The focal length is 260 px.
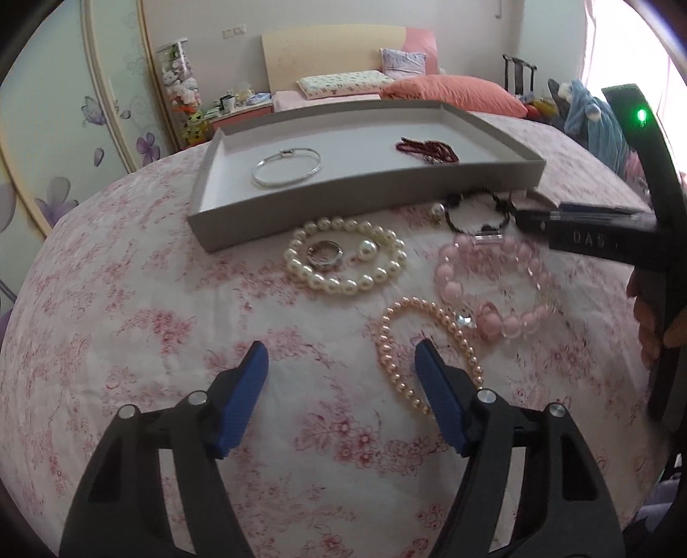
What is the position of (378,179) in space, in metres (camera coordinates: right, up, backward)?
(0.023, 0.066, -0.165)

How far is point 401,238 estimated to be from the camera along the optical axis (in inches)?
6.74

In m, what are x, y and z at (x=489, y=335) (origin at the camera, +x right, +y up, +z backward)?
(0.074, -0.028, -0.116)

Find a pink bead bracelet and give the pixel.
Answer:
(493, 291)

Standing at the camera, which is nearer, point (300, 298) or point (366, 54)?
point (300, 298)

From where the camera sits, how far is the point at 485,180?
18.8 cm

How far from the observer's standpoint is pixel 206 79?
1.395 m

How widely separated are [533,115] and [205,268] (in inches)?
98.68

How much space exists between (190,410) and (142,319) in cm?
11.6

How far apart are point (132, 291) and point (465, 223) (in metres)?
0.259

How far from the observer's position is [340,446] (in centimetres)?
9.7

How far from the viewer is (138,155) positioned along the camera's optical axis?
1.090 metres

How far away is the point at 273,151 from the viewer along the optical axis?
268 millimetres

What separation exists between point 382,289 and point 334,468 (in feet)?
0.317

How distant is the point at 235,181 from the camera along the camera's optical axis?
9.13 inches

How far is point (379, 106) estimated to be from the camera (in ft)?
0.998

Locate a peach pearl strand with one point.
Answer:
[386, 349]

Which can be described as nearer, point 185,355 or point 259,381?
point 259,381

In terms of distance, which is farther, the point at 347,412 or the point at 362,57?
the point at 362,57
